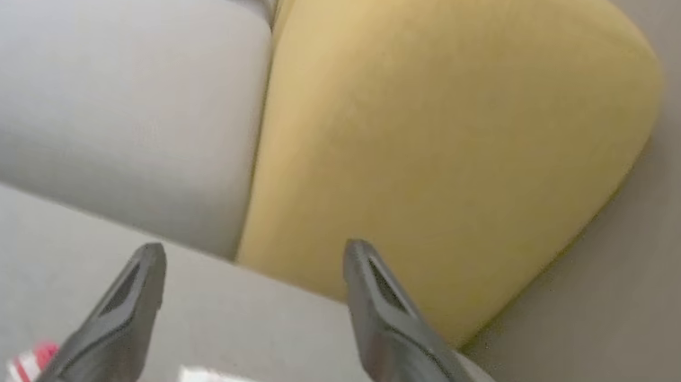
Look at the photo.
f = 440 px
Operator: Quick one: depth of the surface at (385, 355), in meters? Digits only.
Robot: 0.083
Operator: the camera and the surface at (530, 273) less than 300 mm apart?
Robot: no
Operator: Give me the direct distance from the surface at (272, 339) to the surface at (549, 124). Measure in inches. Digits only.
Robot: 12.0
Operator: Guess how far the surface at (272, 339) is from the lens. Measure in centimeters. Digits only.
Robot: 33.5
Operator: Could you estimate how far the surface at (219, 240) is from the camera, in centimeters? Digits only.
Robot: 54.8
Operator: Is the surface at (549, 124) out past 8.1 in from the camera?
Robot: yes
